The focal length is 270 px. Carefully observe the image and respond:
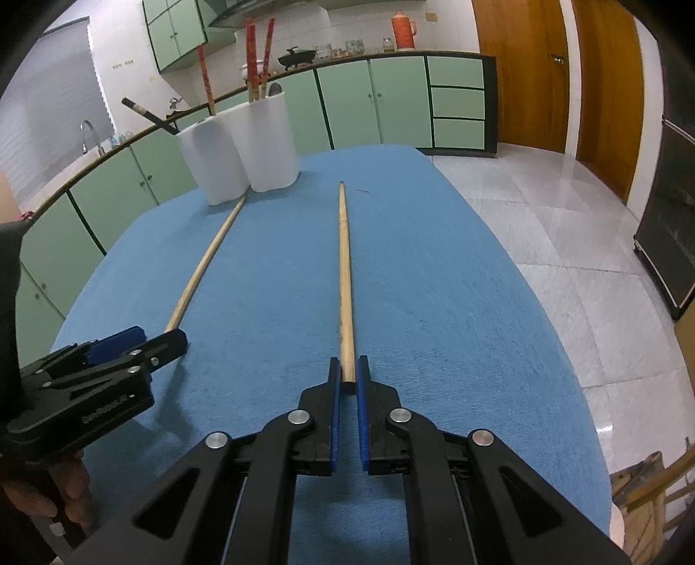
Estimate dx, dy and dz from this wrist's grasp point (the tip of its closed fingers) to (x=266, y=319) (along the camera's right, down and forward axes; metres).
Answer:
(-0.053, -0.021, 0.035)

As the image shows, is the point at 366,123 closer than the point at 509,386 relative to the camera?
No

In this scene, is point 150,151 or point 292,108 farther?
point 292,108

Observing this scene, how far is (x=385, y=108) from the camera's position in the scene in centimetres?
144.3

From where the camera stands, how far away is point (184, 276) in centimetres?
22.0

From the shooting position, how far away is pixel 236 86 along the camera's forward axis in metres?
1.81

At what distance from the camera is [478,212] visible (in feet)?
3.52

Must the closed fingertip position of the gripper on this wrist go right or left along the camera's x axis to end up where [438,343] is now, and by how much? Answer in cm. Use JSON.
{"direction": "right", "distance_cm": 4.6}

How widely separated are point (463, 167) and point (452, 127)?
32.0 cm

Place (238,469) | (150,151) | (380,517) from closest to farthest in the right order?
1. (238,469)
2. (380,517)
3. (150,151)

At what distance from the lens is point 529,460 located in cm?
7.9

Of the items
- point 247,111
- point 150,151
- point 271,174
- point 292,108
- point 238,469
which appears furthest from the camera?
point 292,108

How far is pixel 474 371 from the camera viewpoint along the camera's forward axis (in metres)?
0.12

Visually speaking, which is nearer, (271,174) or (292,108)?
(271,174)

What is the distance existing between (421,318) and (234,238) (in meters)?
0.20

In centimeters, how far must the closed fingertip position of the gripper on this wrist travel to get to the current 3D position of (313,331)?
3.4

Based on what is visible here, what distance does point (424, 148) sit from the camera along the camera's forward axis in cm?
160.8

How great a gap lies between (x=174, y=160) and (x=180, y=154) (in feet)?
0.27

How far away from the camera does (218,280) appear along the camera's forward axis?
0.20 m

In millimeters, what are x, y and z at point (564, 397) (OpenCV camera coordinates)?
(108, 51, 92)

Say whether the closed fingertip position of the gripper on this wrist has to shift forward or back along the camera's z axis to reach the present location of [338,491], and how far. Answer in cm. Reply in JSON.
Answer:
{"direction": "back", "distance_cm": 4.0}

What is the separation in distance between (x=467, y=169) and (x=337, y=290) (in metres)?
1.64

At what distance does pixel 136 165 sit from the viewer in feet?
3.47

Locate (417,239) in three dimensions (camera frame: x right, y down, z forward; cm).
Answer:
(5.2, -4.2, 19.3)

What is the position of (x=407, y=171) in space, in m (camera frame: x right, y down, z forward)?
(0.071, -0.148, 0.288)

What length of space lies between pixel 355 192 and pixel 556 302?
2.654 feet

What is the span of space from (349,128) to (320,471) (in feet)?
6.46
